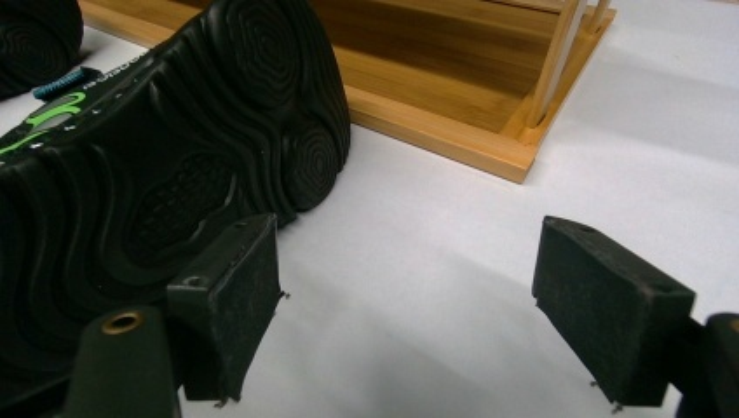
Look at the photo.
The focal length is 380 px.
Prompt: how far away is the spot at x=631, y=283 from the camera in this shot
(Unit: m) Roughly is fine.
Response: 0.07m

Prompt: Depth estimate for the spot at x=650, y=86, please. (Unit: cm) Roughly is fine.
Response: 24cm

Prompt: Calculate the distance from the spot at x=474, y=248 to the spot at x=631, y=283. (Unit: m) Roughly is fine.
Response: 0.09m

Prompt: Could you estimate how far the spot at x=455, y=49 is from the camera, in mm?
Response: 270mm

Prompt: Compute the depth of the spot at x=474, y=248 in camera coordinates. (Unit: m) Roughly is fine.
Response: 0.16m

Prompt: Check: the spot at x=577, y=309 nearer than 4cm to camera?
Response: no

